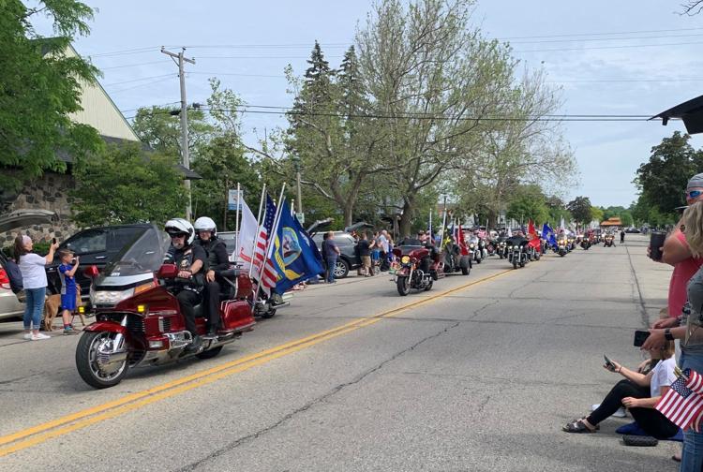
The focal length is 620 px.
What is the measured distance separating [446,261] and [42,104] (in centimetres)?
1401

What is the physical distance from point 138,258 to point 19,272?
8.66 ft

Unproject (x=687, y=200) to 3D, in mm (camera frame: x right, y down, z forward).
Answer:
(2640, -276, 4879)

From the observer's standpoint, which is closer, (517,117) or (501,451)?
(501,451)

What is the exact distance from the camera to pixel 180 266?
24.9ft

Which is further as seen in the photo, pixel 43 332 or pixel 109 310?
pixel 43 332

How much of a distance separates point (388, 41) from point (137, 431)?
101 ft

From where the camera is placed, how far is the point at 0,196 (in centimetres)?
2052

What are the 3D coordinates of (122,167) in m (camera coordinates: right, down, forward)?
(-6.85, -2.06, 18.56)

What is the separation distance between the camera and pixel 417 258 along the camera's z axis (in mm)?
16141

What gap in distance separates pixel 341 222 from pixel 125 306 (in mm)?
44248

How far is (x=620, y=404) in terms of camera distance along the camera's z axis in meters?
4.96

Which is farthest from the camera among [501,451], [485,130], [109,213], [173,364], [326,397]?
[485,130]

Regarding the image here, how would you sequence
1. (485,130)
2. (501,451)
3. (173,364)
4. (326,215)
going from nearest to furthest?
1. (501,451)
2. (173,364)
3. (485,130)
4. (326,215)

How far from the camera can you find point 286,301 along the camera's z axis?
12484mm

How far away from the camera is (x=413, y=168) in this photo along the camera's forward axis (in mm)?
36812

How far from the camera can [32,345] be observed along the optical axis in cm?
985

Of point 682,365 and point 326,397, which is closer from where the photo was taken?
point 682,365

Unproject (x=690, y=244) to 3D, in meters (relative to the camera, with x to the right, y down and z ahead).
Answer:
(1.83, 0.05, 3.35)

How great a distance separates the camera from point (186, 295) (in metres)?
7.36

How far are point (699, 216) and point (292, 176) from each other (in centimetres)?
3192

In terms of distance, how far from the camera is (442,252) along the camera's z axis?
21.6 meters

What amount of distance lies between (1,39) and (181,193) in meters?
8.94
